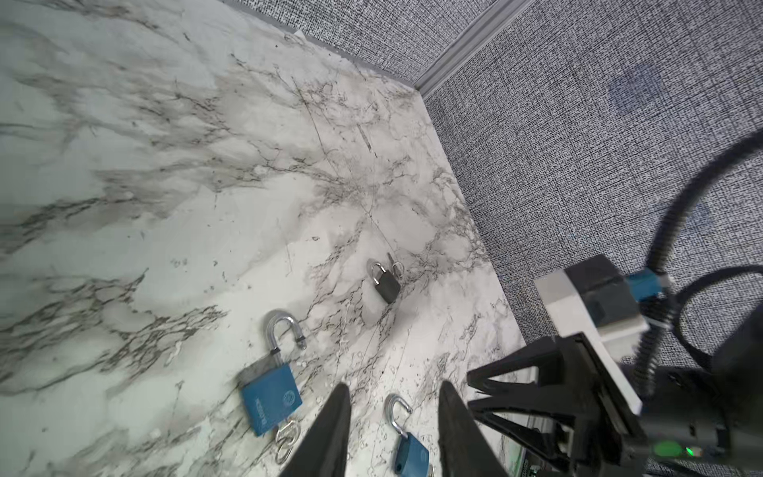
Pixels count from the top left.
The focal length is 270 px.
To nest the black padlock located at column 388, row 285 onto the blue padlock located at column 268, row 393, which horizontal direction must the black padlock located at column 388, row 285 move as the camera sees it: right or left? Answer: left
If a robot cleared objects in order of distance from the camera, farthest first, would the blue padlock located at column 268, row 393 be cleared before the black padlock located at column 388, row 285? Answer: no
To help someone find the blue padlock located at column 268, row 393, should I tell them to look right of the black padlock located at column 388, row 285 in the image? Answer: no
